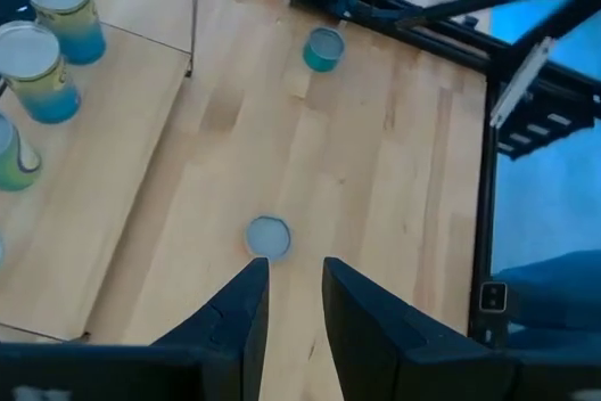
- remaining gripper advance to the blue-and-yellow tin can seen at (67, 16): 36.2 cm
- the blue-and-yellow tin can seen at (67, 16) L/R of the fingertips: left
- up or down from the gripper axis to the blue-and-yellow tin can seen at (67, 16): up
